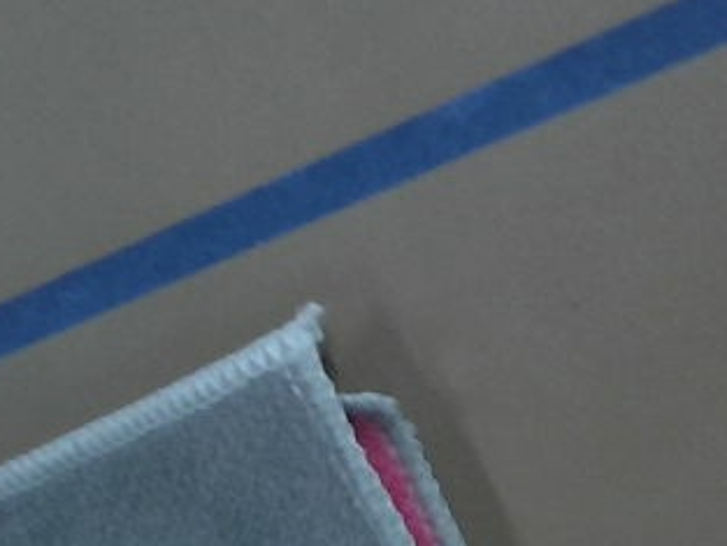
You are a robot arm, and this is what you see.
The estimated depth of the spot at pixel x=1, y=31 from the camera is 21.0 centimetres.
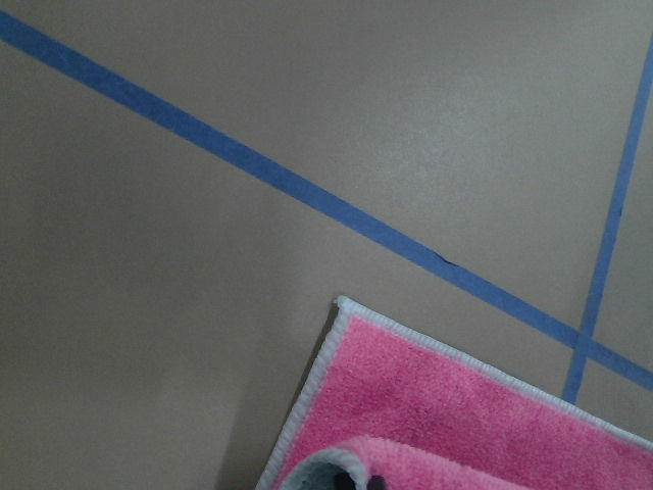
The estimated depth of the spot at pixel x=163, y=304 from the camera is 18.5 centimetres.
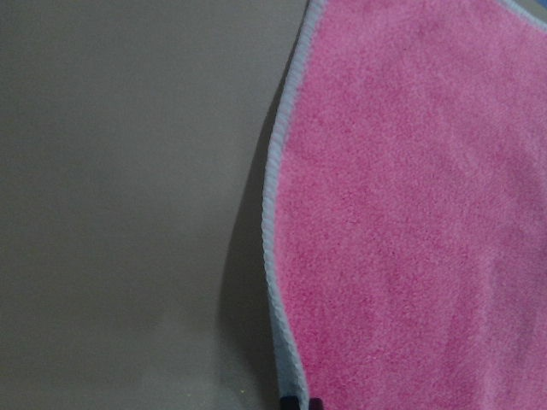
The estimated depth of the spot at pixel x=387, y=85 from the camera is 19.2 centimetres.
